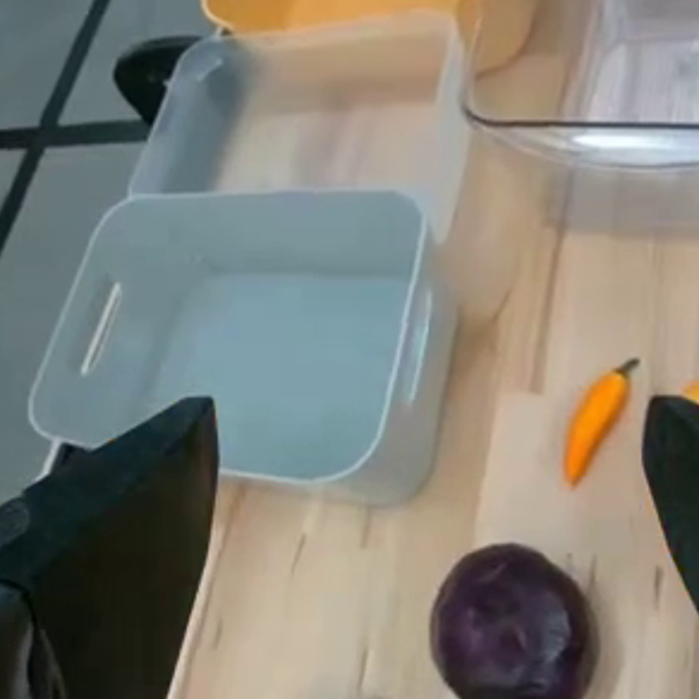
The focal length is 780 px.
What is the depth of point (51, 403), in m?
0.398
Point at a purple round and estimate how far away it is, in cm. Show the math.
Position in the image: (515, 628)
Edges: (432, 634), (592, 634)
Size in pixels = 592 - 432 = 160 px
Real size ~ 6.0 cm
Depth = focal length * real size / size in pixels = 780 * 6.0 / 160 = 29.2 cm
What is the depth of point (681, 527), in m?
0.095
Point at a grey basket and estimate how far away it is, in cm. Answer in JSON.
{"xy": [257, 331], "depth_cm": 45.8}
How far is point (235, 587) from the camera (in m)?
0.392
